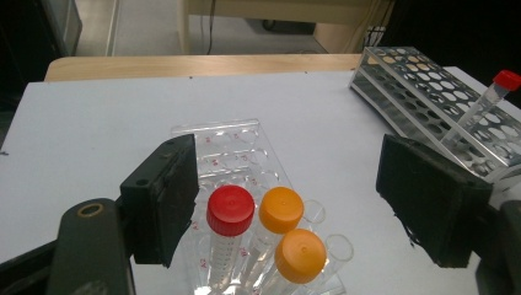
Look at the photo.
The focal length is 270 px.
- How wide does the red cap @ (230, 210) measure?
- 20 mm
- I'm curious how wide the orange cap @ (280, 210) is.
- I'd put it at 19 mm.
- Work out how far the red cap @ (230, 210) is from the camera's viewpoint.
- Its depth is about 114 mm.
